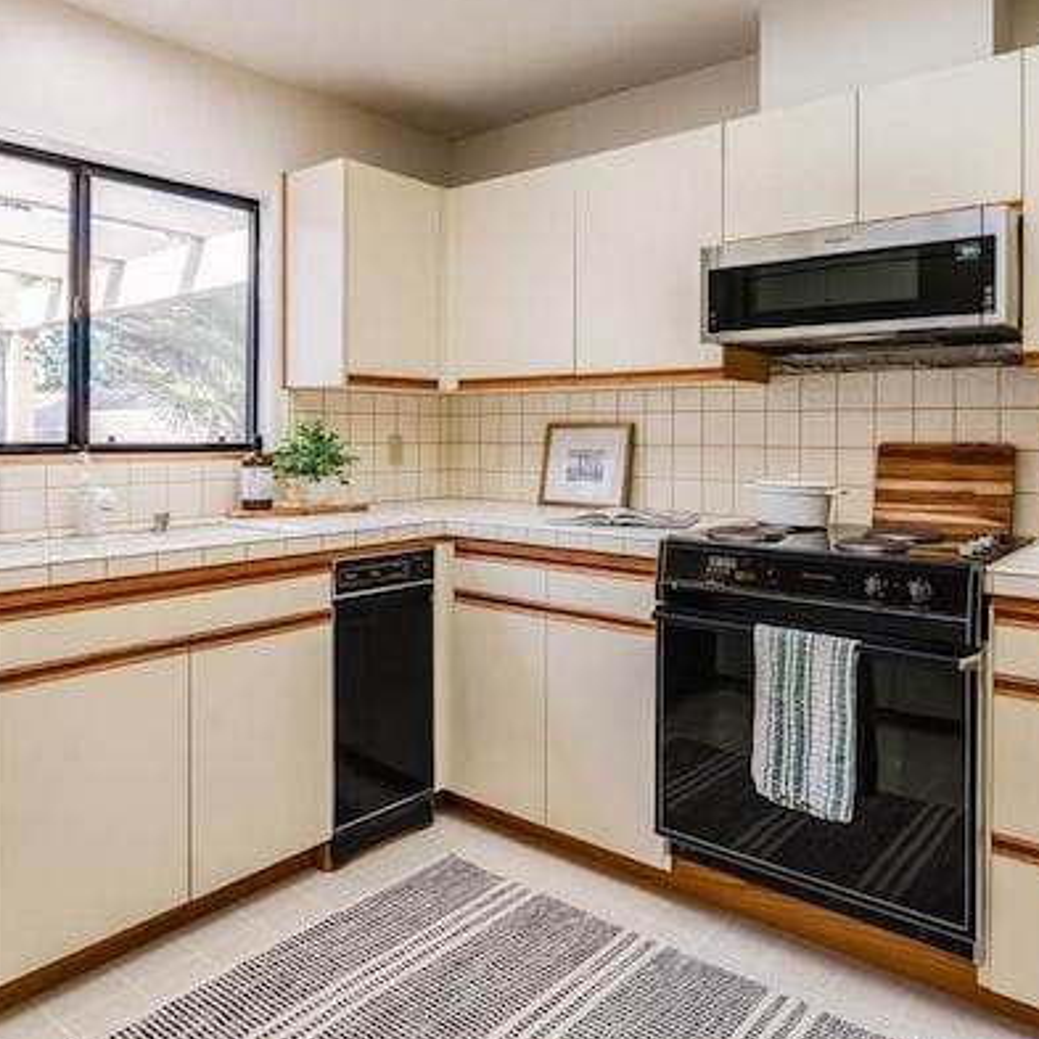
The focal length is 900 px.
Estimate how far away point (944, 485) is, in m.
2.398
